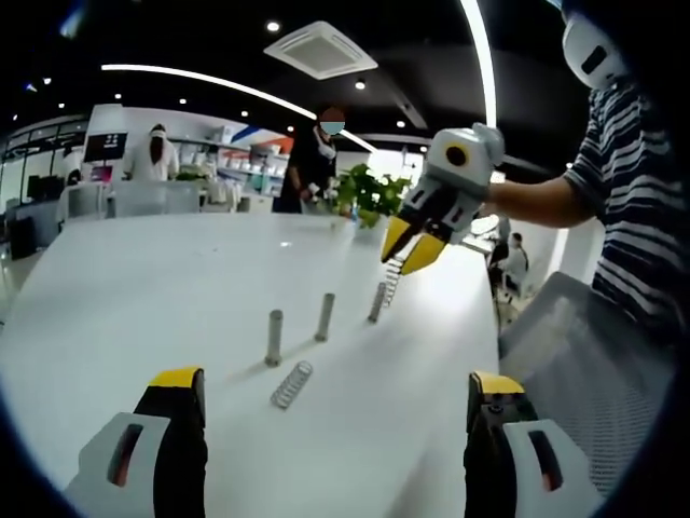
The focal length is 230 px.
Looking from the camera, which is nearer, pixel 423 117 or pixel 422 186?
pixel 422 186

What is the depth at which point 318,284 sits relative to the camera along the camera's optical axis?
419mm

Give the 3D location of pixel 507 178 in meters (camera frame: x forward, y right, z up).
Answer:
(3.667, 3.552, 1.909)

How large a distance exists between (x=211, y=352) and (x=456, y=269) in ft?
2.842

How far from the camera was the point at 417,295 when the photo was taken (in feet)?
1.530

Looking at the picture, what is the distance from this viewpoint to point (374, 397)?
186 millimetres

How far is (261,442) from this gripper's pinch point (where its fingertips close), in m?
0.089

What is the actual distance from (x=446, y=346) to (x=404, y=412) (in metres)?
0.150

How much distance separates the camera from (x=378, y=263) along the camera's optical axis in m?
0.647

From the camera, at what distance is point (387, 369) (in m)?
0.228

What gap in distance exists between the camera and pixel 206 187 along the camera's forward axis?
7.548 feet

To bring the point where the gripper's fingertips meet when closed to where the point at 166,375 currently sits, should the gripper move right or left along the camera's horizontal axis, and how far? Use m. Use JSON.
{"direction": "left", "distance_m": 0.083}

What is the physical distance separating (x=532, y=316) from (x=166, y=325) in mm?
540

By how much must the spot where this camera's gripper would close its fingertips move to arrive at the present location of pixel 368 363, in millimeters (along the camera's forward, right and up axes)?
(118, 25, -46)

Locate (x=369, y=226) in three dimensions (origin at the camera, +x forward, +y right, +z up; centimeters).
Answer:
(89.4, 10.9, 16.5)

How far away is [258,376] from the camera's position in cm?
18.2

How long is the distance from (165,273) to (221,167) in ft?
15.639

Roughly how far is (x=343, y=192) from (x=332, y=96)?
3.781 m

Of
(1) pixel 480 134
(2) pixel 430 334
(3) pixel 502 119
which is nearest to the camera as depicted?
(1) pixel 480 134

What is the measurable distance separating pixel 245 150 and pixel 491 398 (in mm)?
5332

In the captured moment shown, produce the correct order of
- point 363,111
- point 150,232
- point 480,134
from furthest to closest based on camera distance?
point 363,111, point 150,232, point 480,134

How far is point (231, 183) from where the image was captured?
2.543m

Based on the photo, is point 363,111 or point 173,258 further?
point 363,111

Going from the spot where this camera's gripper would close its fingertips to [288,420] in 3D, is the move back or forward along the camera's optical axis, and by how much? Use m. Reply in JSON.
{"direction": "forward", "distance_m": 0.029}

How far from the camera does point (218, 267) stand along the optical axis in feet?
1.292

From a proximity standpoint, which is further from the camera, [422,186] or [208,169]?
[208,169]

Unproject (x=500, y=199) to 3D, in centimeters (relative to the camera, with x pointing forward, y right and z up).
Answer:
(25.4, 22.5, 9.7)
